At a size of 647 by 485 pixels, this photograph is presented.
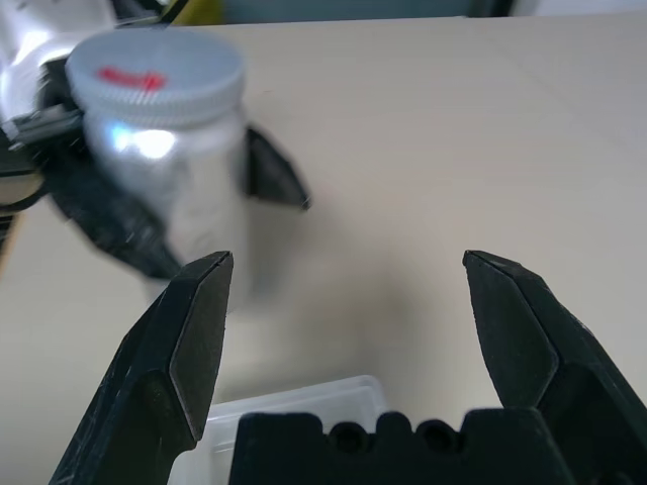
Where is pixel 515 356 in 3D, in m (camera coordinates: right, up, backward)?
(0.046, -0.027, -0.092)

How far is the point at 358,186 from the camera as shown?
0.377 metres

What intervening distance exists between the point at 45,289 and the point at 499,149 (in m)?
0.440

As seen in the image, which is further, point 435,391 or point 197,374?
point 435,391

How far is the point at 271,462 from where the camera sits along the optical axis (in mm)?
55

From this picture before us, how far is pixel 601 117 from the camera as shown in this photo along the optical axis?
484 mm

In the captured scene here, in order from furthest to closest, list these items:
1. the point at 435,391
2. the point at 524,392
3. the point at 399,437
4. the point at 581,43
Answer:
1. the point at 581,43
2. the point at 435,391
3. the point at 524,392
4. the point at 399,437

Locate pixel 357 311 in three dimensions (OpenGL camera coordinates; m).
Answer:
(0.028, -0.049, -0.280)

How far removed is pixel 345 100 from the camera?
49.3 centimetres

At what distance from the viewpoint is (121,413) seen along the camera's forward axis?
0.066 m

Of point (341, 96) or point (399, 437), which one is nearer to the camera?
point (399, 437)

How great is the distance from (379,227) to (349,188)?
5.7 centimetres

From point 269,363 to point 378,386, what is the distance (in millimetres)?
69

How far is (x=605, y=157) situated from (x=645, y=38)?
44.5 centimetres

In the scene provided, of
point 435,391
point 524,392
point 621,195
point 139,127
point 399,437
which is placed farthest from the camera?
point 621,195

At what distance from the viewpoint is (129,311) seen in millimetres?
273

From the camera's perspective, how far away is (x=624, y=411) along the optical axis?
0.215ft

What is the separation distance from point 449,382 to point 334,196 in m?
0.188

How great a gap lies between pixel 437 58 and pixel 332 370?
0.528 metres

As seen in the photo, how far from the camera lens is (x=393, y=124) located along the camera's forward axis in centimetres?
45.6

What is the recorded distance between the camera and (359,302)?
11.25 inches

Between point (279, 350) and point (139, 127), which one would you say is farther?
point (279, 350)

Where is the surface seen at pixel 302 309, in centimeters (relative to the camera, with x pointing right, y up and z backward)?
(-1.0, -4.7, -28.0)
